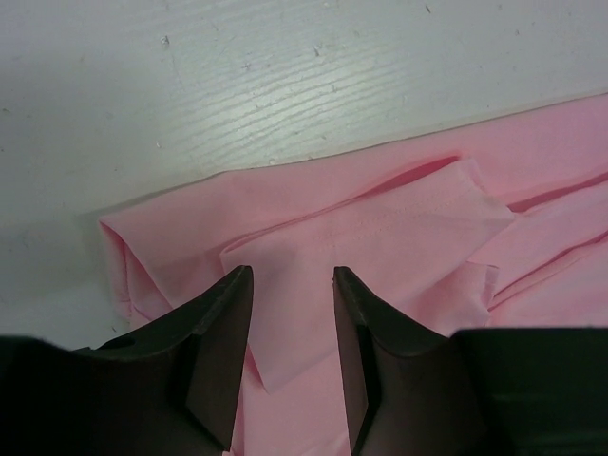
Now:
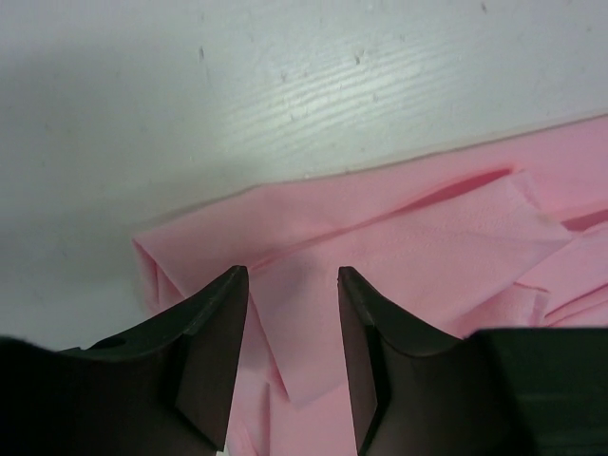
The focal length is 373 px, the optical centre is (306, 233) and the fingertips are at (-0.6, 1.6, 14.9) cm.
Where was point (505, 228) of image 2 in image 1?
[457, 209]
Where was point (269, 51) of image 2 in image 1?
[233, 42]
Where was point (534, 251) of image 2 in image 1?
[483, 231]
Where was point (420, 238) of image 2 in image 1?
[380, 221]
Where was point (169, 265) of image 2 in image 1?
[139, 247]
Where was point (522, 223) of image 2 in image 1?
[473, 206]
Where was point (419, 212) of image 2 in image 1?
[380, 196]
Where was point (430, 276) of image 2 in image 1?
[392, 256]
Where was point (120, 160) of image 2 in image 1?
[86, 144]
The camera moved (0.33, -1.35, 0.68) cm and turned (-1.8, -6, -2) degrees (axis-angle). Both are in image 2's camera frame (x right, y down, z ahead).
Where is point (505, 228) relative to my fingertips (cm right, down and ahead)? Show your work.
In image 1: (457, 209)
Lens distortion: small
Without the rotation = (457, 209) rotated by (1.8, 6, 2) degrees = (506, 202)
Shift in y = 202 - 228 = -26 px
Pixels from centre = 202 - 233 = -31 px
Depth = (focal length * move down - pixels from centre * move ahead) / shift = (373 * (-1.35) - (-31) * 0.68) / (-26) = (-503.55 - (-21.08)) / (-26) = -482.47 / (-26) = 18.6 cm
Right of the camera ~ 10.1 cm
Down from the camera ~ -0.2 cm
From the fingertips = (right, down, depth) - fingertips = (10.1, -0.2, 18.6) - (-0.6, 1.6, 14.9) = (10.7, -1.8, 3.7) cm
Would the fingertips close on that exact spot? no
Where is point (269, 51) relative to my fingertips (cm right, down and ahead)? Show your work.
In image 1: (233, 42)
Lens distortion: small
Without the rotation = (233, 42) rotated by (1.8, 6, 2) degrees = (279, 28)
Shift in y = 28 - 51 = -23 px
Pixels from centre = 28 - 233 = -205 px
Depth = (focal length * move down - pixels from centre * move ahead) / shift = (373 * (-1.35) - (-205) * 0.68) / (-23) = (-503.55 - (-139.4)) / (-23) = -364.15 / (-23) = 15.8 cm
Right of the camera = (x - centre x) * depth / focal length = (269 - 306) * 15.8 / 373 = -1.6 cm
Down from the camera = (y - centre y) * depth / focal length = (51 - 233) * 15.8 / 373 = -7.7 cm
From the fingertips = (right, down, depth) - fingertips = (-1.6, -7.7, 15.8) - (-0.6, 1.6, 14.9) = (-1.0, -9.3, 0.9) cm
Would the fingertips close on that exact spot? no
